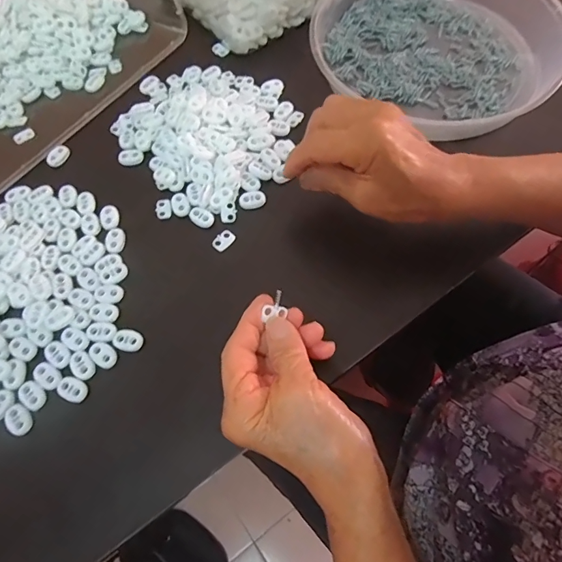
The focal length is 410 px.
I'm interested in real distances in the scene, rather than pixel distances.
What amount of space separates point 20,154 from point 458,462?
0.465 metres

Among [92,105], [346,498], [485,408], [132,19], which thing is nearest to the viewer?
[346,498]

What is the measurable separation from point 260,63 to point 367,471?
402mm

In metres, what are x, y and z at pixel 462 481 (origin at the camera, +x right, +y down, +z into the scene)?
(0.131, 0.144, 0.299)

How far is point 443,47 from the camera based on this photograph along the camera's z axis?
42.5 cm

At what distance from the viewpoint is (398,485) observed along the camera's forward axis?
40.2 centimetres

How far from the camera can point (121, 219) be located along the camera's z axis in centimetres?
36.3

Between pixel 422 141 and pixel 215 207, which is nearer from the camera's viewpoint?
pixel 422 141

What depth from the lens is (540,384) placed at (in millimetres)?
303

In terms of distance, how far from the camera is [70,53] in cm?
43.2

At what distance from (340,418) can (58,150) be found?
0.355 meters

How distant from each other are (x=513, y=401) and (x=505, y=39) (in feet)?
1.188

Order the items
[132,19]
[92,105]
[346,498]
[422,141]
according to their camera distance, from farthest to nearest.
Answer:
[132,19] → [92,105] → [422,141] → [346,498]

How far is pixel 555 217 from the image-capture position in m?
0.285

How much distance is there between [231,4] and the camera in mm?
431

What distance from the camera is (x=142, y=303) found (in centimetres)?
33.0

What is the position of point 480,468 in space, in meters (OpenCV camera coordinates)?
(0.145, 0.136, 0.300)

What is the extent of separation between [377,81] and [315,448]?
34.9cm

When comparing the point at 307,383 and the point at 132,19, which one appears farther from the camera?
the point at 132,19

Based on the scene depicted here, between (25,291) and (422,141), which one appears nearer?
(422,141)

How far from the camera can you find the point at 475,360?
446mm

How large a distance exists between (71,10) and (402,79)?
355 mm

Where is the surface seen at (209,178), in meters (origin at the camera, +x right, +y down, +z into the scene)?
(-0.062, -0.090, 0.362)
